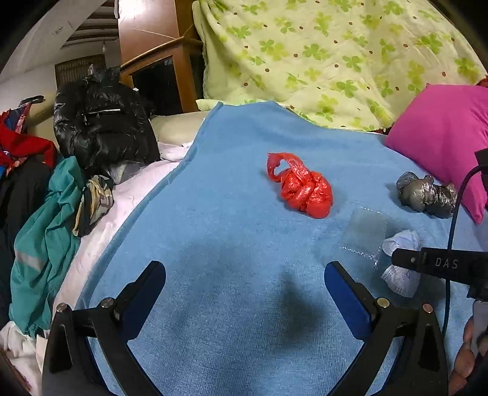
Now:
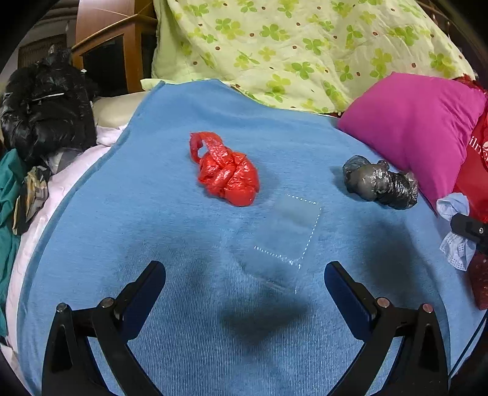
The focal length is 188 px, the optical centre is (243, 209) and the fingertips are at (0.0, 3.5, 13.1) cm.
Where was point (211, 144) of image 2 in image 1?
[293, 164]
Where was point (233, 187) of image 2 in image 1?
[314, 201]
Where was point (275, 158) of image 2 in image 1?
[340, 176]
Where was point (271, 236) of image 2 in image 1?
[349, 243]
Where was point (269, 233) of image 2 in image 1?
[347, 241]
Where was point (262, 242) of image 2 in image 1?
[343, 248]
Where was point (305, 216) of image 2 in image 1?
[374, 226]
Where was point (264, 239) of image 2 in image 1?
[344, 246]
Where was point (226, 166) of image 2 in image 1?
[307, 183]
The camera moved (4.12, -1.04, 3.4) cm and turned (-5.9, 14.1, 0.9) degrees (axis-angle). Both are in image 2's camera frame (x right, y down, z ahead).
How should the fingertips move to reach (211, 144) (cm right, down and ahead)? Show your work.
In image 1: (293, 164)
Lens distortion: too large to triangulate
Estimated depth ≈ 20.2 cm
Right of the camera ≈ -3.7 cm
Down from the camera ≈ -7.3 cm
Offset = (right, down, depth) - fingertips = (-3.7, -7.3, 20.2) - (0.0, 3.5, 13.1) = (-3.7, -10.8, 7.1) cm
Is that point where the fingertips would close? no
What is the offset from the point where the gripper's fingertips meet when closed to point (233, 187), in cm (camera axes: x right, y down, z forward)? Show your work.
In image 1: (314, 201)
Lens distortion: too large to triangulate
Estimated depth ≈ 20.3 cm
Right of the camera = (x - centre x) × depth / focal length = (233 - 243) × 20.3 / 188 = -1.1 cm
Down from the camera = (y - centre y) × depth / focal length = (187 - 209) × 20.3 / 188 = -2.4 cm
Offset = (right, down, depth) - fingertips = (-1.1, -2.4, 20.3) - (0.0, 3.5, 13.1) = (-1.1, -5.9, 7.2) cm
Is that point where the fingertips would close? no
